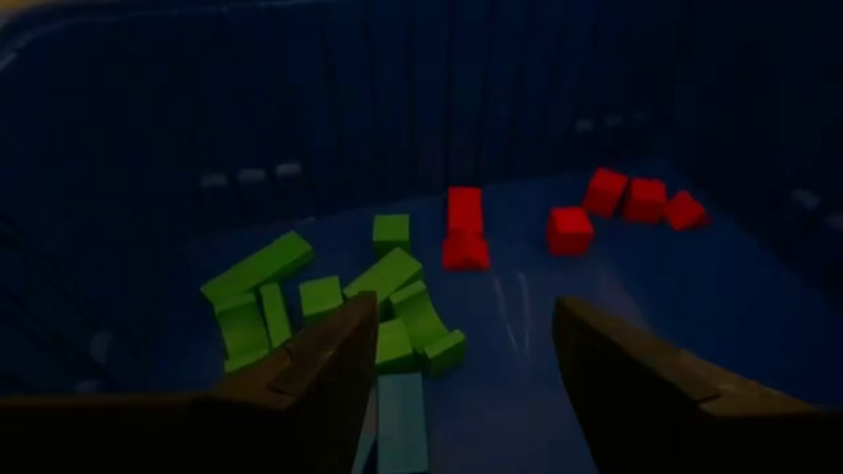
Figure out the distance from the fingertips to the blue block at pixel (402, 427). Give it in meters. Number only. 0.170
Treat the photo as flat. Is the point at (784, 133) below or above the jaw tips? above
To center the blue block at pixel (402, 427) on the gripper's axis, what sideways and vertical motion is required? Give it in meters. 0.020 left and 0.136 down
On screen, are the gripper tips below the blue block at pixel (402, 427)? no
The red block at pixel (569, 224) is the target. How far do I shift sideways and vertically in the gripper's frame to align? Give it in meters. 0.122 right and 0.064 down
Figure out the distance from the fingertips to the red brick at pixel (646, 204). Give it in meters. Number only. 0.353
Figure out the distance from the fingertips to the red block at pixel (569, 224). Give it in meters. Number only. 0.291
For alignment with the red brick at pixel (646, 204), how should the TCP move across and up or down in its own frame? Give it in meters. 0.201 right and 0.054 down
